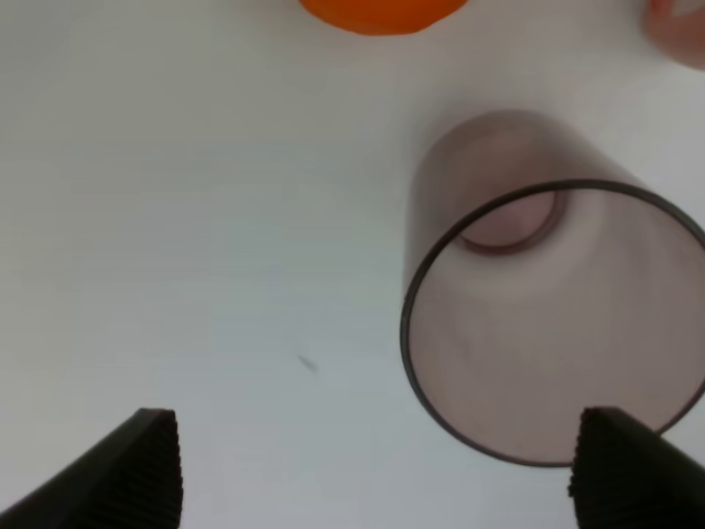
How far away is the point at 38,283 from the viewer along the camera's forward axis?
253mm

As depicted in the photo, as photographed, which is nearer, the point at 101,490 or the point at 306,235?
the point at 101,490

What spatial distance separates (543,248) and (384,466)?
111 millimetres

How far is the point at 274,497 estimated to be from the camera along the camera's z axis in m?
0.285

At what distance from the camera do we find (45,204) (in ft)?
0.789

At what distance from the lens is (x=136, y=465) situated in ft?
0.326

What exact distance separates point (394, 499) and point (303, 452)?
4.4cm

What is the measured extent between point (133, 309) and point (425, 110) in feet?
0.429

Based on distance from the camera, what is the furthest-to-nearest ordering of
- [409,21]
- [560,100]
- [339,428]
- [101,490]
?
[339,428] → [560,100] → [409,21] → [101,490]

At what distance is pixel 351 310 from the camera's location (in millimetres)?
250

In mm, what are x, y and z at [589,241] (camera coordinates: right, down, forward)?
(82, -7, 234)

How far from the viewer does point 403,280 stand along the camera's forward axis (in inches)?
9.38

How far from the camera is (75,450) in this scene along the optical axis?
28.2 cm

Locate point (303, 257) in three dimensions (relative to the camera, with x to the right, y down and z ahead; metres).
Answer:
(-0.018, -0.001, 0.243)

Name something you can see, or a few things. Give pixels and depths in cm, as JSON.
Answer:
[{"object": "small pink bottle", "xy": [678, 27], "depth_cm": 19.3}]

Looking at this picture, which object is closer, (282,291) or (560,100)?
(560,100)

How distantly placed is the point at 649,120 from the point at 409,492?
17.0 centimetres

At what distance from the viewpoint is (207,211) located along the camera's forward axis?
0.238m
